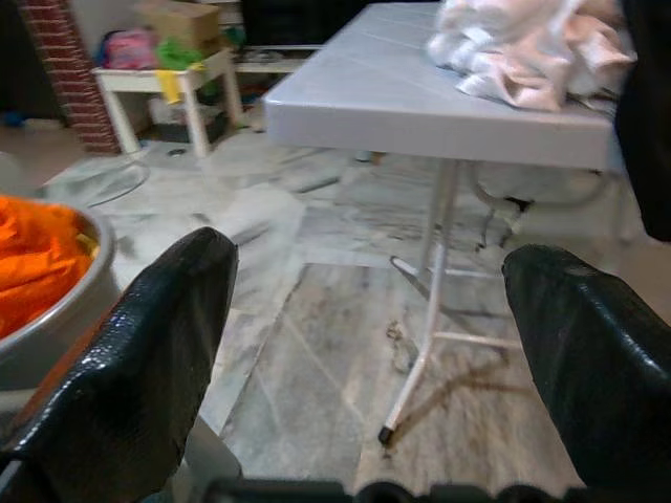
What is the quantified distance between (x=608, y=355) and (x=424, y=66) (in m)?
0.476

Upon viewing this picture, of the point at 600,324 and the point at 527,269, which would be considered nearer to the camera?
the point at 600,324

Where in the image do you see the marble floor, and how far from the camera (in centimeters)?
(324, 315), 115.5 centimeters

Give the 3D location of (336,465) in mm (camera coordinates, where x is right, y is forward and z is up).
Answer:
(1, 843, -431)

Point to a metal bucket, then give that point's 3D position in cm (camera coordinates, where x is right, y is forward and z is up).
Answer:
(69, 315), at (-26.1, 41.8, -6.6)

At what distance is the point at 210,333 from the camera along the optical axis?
0.085 meters

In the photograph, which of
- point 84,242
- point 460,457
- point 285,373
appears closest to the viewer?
point 84,242

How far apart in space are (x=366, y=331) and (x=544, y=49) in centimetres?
85.0

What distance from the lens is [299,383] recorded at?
0.997m

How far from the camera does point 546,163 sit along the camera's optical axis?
366 mm

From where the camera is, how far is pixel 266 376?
1015 mm

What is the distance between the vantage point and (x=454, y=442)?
0.873 m

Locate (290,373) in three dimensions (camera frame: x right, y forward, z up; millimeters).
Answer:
(-106, 1019, -300)

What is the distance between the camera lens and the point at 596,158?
0.354 m

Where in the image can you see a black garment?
(646, 116)

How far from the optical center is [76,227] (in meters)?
0.536

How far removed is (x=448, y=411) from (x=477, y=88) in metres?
0.745

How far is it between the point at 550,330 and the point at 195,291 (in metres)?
0.068

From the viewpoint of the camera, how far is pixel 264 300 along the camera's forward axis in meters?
1.216

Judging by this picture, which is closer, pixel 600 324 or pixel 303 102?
pixel 600 324

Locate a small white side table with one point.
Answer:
[135, 81]
